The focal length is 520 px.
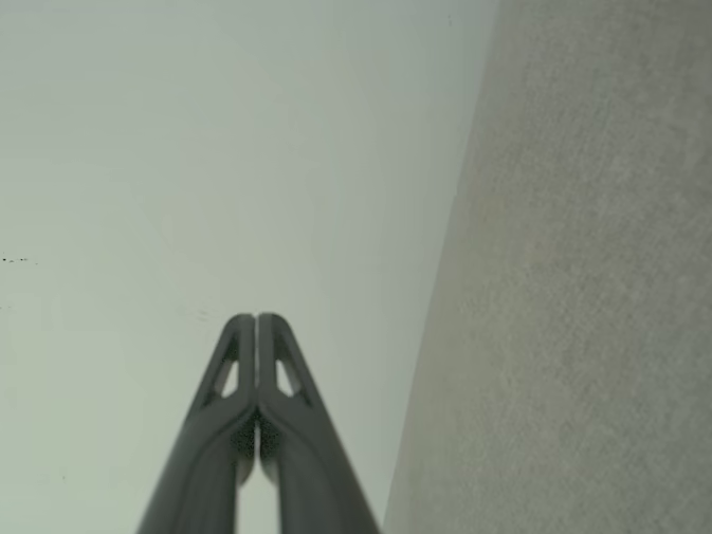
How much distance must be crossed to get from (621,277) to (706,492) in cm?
7.9

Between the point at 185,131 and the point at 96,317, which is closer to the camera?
the point at 185,131

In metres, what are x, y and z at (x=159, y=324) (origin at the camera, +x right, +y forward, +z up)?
(-0.277, 0.691, -0.079)

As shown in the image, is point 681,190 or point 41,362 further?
point 41,362

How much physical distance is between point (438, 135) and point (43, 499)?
2.975 ft

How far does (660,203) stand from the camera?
0.655ft

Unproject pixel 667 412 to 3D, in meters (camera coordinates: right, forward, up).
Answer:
(0.105, 0.194, -0.050)

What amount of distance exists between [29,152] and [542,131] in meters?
0.545

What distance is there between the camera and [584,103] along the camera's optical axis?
24.4 centimetres

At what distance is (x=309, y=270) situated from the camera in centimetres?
68.0

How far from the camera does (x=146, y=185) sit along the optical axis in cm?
58.9

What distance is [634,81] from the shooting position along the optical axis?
0.703ft

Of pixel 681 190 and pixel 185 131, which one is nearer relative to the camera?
pixel 681 190

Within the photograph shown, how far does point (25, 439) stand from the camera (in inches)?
30.33

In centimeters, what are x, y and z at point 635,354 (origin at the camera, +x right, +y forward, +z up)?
(10.1, 20.9, -3.3)

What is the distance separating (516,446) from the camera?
289mm

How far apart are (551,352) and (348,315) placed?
0.478 metres

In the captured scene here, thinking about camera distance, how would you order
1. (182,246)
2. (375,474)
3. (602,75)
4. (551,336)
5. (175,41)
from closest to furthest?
(602,75) < (551,336) < (175,41) < (182,246) < (375,474)

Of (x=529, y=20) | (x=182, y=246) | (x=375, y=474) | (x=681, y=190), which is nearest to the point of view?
(x=681, y=190)

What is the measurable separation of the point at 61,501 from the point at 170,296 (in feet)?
1.706

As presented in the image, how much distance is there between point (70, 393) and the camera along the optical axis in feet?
2.410

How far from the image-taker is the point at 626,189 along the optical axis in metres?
0.216

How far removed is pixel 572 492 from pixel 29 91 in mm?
605
